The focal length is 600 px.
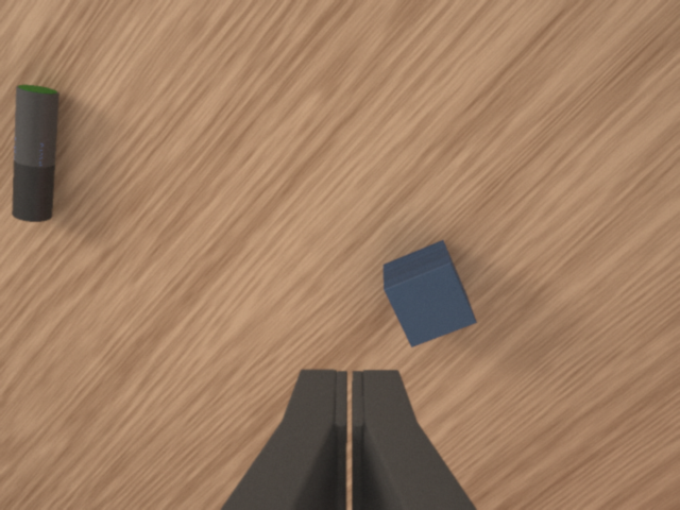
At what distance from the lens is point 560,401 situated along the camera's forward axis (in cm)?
26.2

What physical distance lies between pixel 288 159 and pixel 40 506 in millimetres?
217

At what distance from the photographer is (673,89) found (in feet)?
0.707

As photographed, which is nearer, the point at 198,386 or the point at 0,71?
the point at 0,71

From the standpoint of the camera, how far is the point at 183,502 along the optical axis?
0.960 feet

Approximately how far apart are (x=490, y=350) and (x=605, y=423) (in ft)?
0.208

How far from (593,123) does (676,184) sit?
0.041 metres

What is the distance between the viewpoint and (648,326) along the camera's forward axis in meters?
0.248

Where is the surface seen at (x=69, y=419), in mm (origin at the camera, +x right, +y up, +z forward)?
(-126, -76, 279)

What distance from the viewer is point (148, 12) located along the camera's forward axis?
0.216m

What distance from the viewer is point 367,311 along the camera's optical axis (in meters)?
0.252

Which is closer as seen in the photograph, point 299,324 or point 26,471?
point 299,324

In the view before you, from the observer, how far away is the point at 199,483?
288 mm

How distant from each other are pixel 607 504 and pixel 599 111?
0.595 ft

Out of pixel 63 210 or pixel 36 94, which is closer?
pixel 36 94

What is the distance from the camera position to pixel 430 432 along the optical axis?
0.271m

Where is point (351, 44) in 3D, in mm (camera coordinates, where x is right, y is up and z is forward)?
(4, 76, 216)
